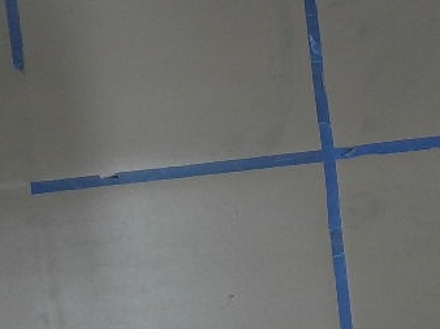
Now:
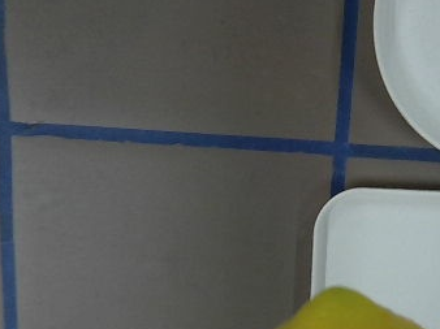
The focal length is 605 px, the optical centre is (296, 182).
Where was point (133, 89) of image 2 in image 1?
[434, 102]
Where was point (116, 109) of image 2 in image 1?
[421, 122]
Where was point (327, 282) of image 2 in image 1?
out of view
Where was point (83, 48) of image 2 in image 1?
[389, 76]
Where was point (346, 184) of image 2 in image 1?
out of view
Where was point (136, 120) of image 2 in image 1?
[439, 128]
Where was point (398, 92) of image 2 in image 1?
out of view
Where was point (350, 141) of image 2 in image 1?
out of view
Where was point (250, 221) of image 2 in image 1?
out of view
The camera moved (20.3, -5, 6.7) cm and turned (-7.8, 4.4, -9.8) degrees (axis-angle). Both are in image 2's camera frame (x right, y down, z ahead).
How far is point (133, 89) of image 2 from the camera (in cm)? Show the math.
Same point in image 1: (434, 102)
Lens distortion: small
With the camera's turn undone = (434, 102) rotated by (7.8, -4.4, 9.8) degrees = (408, 40)
Parallax in x = 408 - 133 = 275 px
Pixels from centre = 408 - 296 = 112 px
Depth = (focal length × move right - pixels from centre × move ahead) / parallax = (605 × 20.3 - 112 × 6.7) / 275 = (12281.5 - 750.4) / 275 = 11531.1 / 275 = 41.9 cm
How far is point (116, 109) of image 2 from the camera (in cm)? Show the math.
Same point in image 1: (421, 122)
Lens distortion: small
With the camera's turn undone = (421, 122) rotated by (7.8, -4.4, 9.8) degrees = (391, 58)
Parallax in x = 391 - 116 = 275 px
Pixels from centre = 391 - 296 = 95 px
Depth = (focal length × move right - pixels from centre × move ahead) / parallax = (605 × 20.3 - 95 × 6.7) / 275 = (12281.5 - 636.5) / 275 = 11645 / 275 = 42.3 cm
